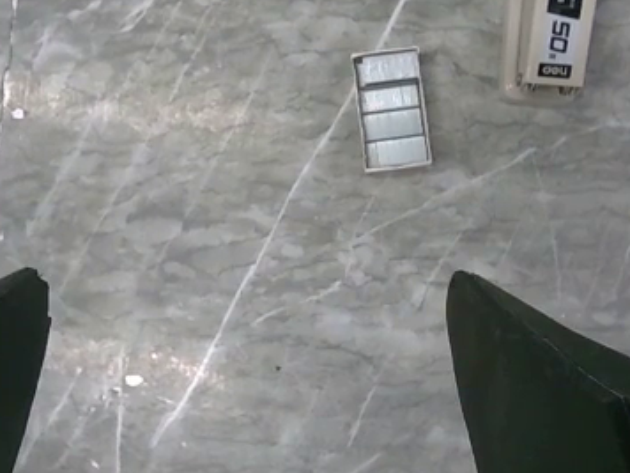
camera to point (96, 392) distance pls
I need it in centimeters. approximately 33.5cm
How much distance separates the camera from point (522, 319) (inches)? approximately 4.5in
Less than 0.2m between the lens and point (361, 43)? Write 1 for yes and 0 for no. 0
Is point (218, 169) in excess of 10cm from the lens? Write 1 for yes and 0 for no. 1
